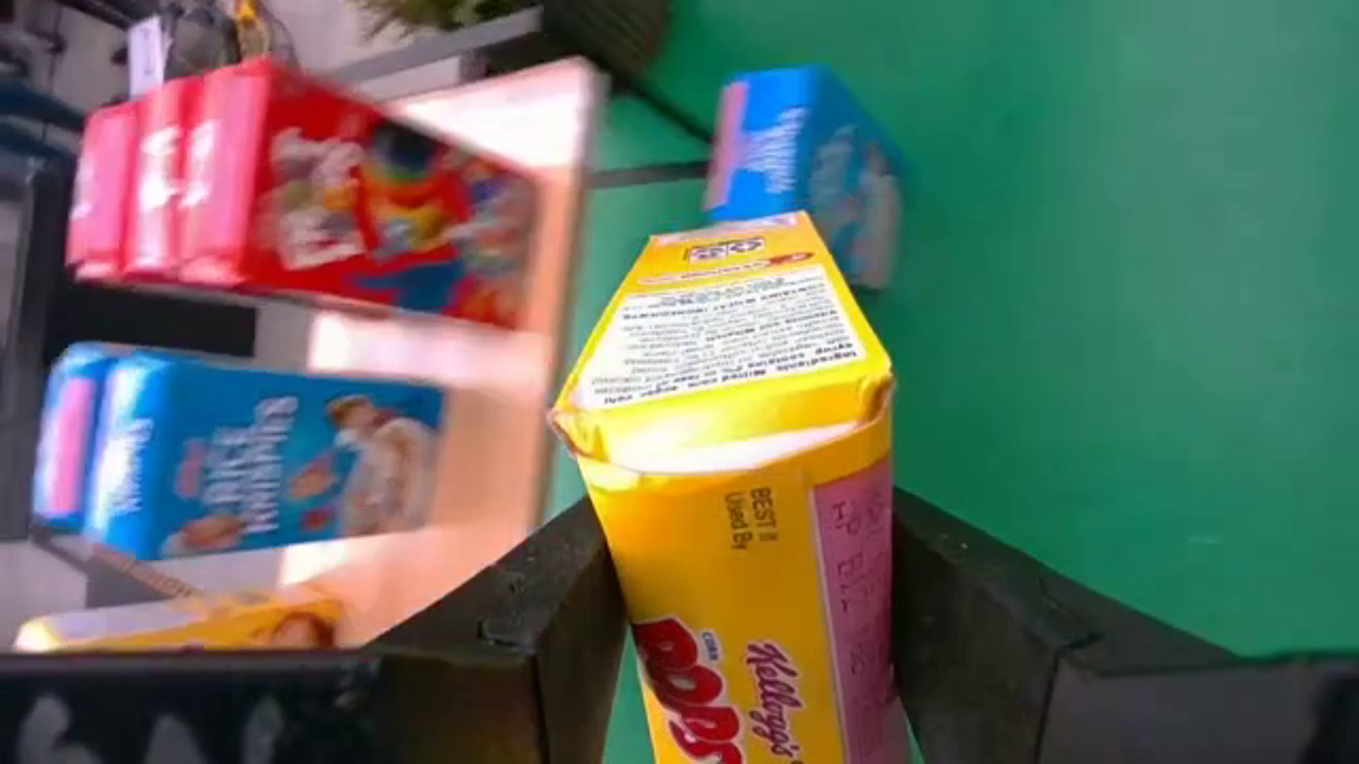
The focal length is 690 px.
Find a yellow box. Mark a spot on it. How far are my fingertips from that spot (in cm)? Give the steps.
Where the fingertips would meet: at (749, 509), depth ~ 11.0 cm
Yellow box: at (744, 489), depth ~ 7.2 cm
Ahead = object depth - fingertip depth = 7.2 - 11.0 = -3.8 cm
Right of the fingertips ~ -0.4 cm
Down from the fingertips ~ -0.9 cm
Total distance = sqrt(ahead**2 + right**2 + down**2) = sqrt((-3.8)**2 + (-0.4)**2 + (-0.9)**2) = 3.9 cm
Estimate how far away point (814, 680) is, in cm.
8.3
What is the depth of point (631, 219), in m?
0.474
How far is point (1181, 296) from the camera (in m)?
0.304
